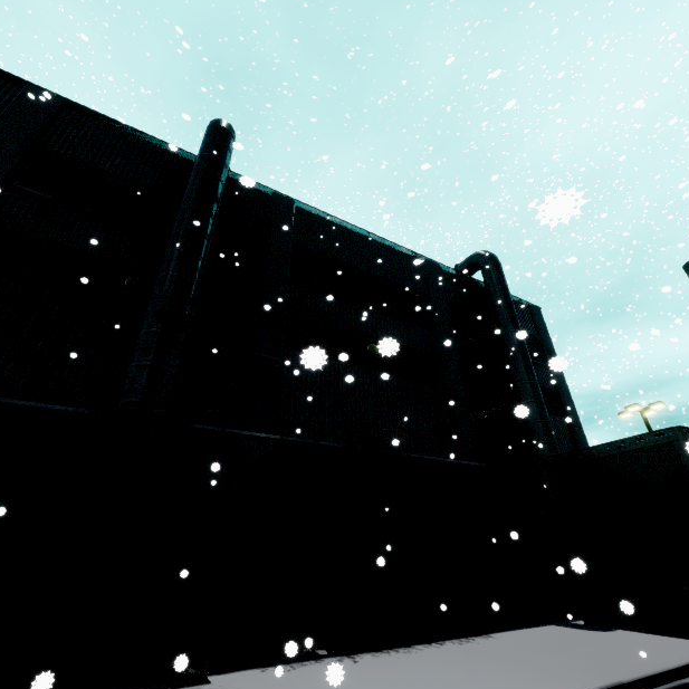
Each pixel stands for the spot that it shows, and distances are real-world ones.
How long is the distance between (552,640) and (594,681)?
3.96 meters

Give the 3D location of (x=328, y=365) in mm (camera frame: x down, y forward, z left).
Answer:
(692, 12214, 545)

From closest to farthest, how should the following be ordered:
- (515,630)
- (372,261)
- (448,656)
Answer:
(448,656) < (515,630) < (372,261)

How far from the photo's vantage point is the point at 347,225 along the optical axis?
1609 cm

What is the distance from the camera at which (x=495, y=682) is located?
641 centimetres

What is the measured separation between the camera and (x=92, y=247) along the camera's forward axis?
32.9ft

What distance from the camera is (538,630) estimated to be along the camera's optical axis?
1078 centimetres

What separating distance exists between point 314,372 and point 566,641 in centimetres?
1004

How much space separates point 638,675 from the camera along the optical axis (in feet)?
21.7

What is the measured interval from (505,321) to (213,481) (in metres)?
13.9

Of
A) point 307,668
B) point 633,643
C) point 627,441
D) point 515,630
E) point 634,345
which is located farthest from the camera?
point 515,630

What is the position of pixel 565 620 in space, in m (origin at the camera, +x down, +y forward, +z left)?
(9.45, 12.25, -7.59)

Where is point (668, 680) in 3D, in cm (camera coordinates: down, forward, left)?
(649, 690, -626)

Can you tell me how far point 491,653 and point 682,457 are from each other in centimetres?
633

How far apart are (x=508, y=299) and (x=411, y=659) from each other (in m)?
14.1

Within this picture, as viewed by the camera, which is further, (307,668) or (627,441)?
(307,668)

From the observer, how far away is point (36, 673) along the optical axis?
20.1 feet

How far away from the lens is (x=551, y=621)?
39.1ft

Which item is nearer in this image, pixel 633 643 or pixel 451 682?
pixel 451 682

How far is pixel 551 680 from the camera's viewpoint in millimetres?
6505

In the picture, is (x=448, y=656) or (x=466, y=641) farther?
(x=466, y=641)

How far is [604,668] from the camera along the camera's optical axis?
23.4 feet

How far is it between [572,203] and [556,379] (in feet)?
68.5
